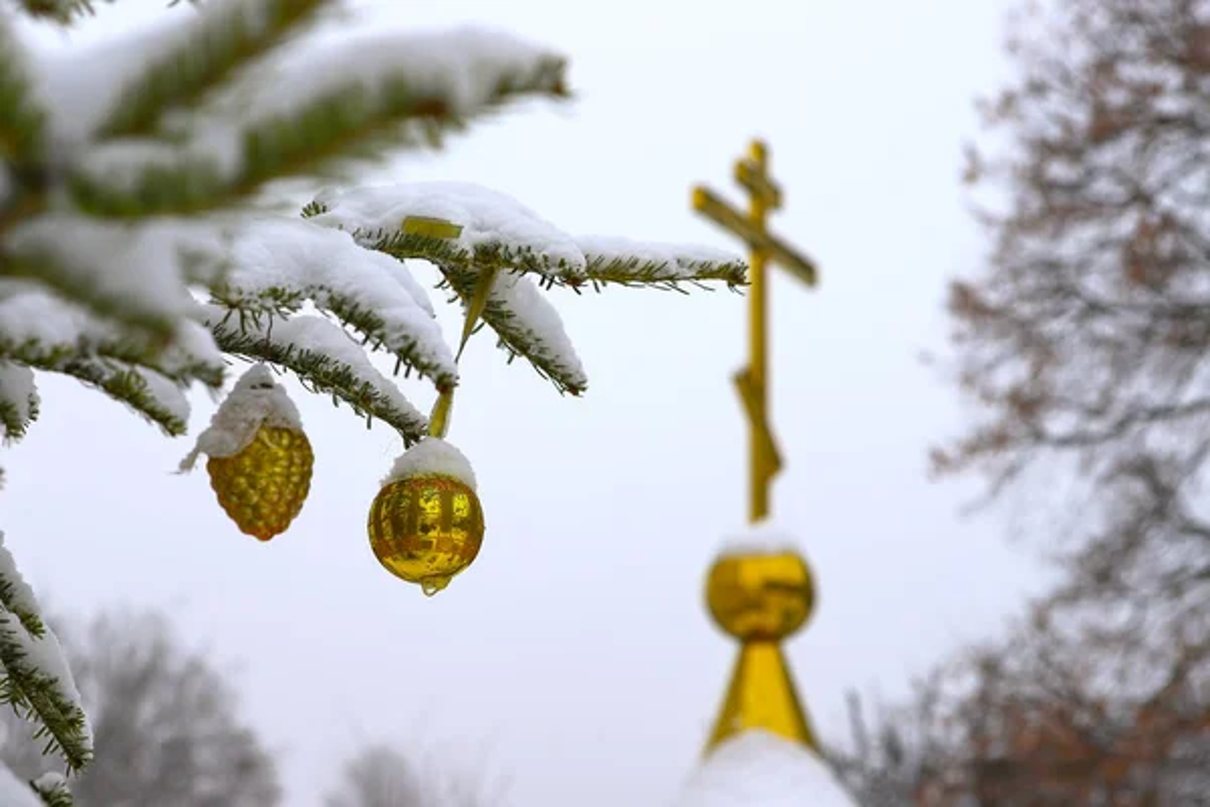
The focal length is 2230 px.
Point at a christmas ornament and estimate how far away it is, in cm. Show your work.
Pixel: (257, 456)
Endpoints: (249, 370), (265, 539)
Size in pixels = sqrt((265 - 249)**2 + (539 - 370)**2) = 170 px
Real size ~ 9.5 cm
Distance = focal length * real size / size in pixels = 2230 * 9.5 / 170 = 124.6 cm
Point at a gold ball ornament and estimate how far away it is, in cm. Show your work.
Pixel: (428, 517)
Endpoints: (422, 590), (436, 438)
Size in pixels = sqrt((436 - 422)**2 + (590 - 438)**2) = 153 px
Real size ~ 8.5 cm
Distance = focal length * real size / size in pixels = 2230 * 8.5 / 153 = 123.9 cm
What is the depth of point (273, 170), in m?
0.752
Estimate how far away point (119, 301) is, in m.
0.751
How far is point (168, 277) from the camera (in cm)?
75.6
